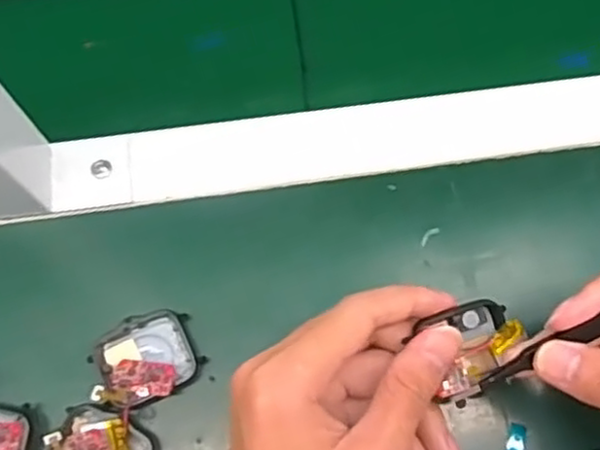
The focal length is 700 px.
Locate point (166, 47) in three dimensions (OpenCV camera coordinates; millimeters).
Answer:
(-76, -102, 405)

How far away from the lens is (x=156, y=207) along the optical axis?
1.200ft

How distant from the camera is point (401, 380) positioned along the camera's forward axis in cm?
27.9

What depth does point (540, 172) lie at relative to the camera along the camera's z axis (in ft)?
1.22

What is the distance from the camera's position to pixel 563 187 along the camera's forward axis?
37.2cm

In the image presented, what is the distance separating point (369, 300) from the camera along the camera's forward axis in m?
0.29

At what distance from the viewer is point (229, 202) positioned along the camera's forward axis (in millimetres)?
363

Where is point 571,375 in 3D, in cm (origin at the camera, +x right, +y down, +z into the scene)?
(10.7, 6.0, 27.2)

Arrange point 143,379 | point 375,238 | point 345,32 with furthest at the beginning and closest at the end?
1. point 345,32
2. point 375,238
3. point 143,379

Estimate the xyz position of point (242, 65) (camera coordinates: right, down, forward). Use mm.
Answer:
(-32, -90, 399)

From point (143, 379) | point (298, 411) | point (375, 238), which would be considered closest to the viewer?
point (298, 411)

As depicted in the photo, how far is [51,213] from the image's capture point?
362 mm

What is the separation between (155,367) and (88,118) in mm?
143

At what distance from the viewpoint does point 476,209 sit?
370mm

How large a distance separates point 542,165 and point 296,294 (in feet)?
0.49

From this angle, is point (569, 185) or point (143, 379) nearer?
point (143, 379)

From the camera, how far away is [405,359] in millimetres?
283

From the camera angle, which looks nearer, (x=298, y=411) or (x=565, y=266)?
(x=298, y=411)

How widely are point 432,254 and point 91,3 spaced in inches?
9.73

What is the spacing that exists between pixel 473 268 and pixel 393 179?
63 mm

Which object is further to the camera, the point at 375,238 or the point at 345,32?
the point at 345,32

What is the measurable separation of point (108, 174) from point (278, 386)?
0.17m

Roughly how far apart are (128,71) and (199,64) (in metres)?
0.04
